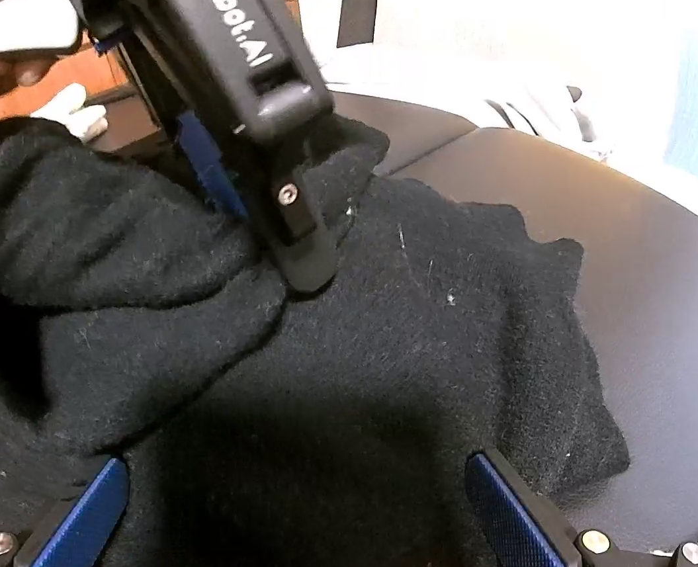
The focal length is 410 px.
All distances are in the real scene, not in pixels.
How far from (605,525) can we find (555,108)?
727 millimetres

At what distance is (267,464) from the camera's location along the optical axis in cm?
11.4

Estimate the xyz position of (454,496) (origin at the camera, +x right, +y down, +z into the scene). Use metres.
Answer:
(0.035, 0.066, 0.112)

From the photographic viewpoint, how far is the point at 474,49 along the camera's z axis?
827 millimetres

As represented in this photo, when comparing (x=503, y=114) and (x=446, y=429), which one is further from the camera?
(x=503, y=114)

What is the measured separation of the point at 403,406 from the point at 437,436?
1.6 centimetres

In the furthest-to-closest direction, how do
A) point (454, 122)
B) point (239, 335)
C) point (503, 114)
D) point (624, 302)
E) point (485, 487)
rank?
point (503, 114), point (454, 122), point (624, 302), point (239, 335), point (485, 487)

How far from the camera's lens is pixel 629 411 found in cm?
13.8

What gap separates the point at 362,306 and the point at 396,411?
0.142 ft

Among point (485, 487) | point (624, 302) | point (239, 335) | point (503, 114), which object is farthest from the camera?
point (503, 114)

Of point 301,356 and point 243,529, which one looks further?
point 301,356

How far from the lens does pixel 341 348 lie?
14.4cm

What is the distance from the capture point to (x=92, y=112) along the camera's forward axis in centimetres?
44.7

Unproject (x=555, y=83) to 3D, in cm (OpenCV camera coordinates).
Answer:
(41.1, -39.2, 63.9)

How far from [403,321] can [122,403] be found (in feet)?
0.344

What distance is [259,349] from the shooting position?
0.143 m

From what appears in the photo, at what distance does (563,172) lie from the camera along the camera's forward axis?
31.2cm

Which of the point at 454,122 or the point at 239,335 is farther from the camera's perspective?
the point at 454,122

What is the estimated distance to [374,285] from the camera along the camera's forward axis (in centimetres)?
16.1

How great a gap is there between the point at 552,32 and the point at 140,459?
3.227 feet

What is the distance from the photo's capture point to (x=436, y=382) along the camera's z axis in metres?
0.137

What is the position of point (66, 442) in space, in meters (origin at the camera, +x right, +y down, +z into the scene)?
(-0.093, 0.052, 0.102)

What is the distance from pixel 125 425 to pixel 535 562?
0.414 feet
